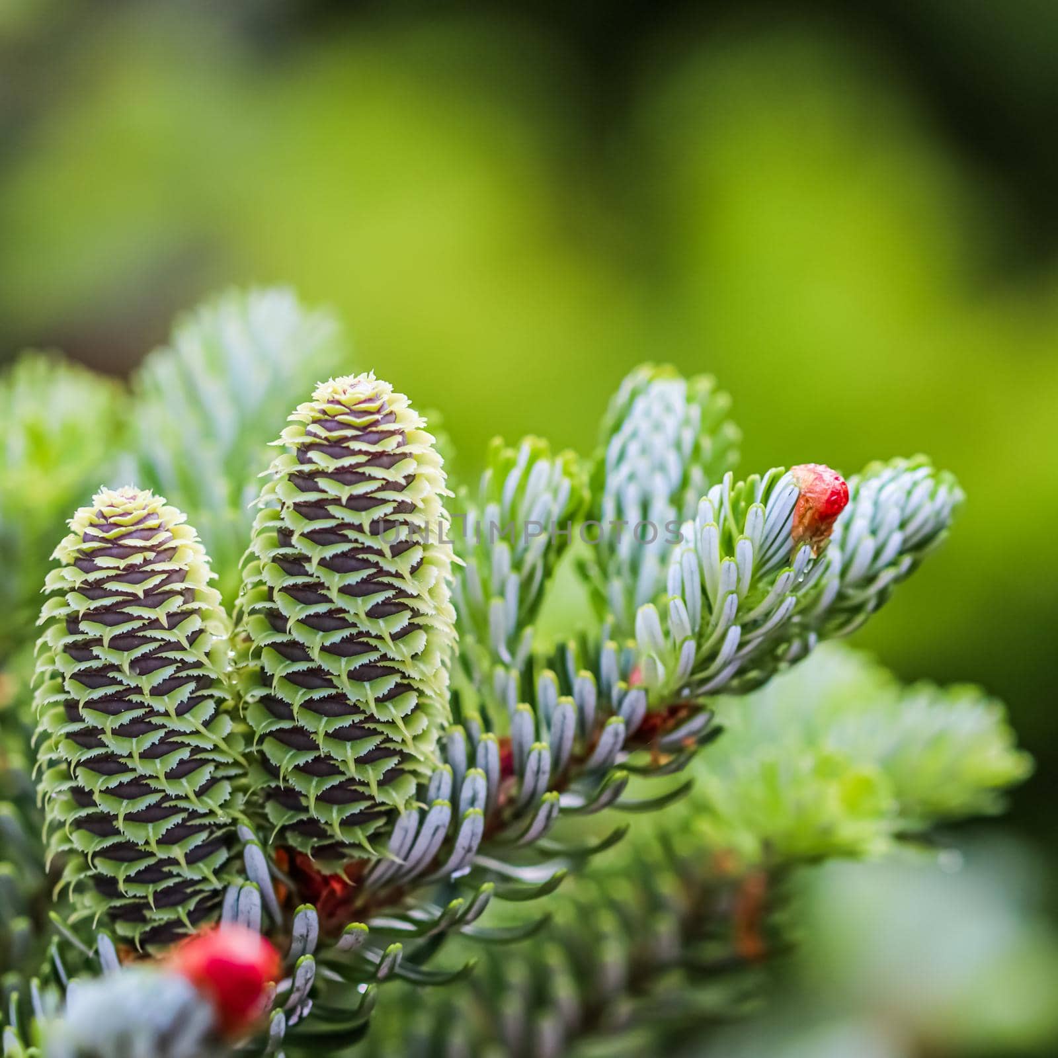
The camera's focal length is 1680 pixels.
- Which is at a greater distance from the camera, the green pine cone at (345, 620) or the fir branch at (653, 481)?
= fir branch
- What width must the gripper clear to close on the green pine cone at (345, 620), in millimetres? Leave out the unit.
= 24
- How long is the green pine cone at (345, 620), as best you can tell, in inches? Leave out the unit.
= 2.2
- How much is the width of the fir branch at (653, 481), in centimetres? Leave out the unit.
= 1.5
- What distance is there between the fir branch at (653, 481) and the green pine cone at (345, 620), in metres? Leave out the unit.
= 0.053
